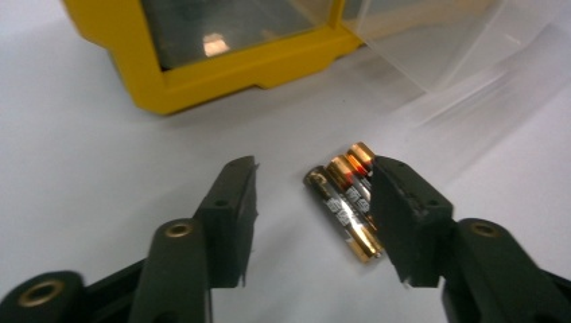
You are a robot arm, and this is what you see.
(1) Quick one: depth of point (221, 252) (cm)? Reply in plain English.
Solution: Relative to the camera, point (221, 252) sits at a depth of 7.3 cm.
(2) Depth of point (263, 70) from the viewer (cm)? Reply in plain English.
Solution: Point (263, 70) appears at a camera distance of 17.9 cm.
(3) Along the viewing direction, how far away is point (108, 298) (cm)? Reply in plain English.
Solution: The depth of point (108, 298) is 6.2 cm.
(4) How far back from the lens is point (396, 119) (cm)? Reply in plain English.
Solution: Point (396, 119) appears at a camera distance of 19.1 cm.
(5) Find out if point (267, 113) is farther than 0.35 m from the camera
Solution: no
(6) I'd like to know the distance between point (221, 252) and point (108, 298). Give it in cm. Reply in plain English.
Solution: Point (221, 252) and point (108, 298) sit about 2.5 cm from each other.
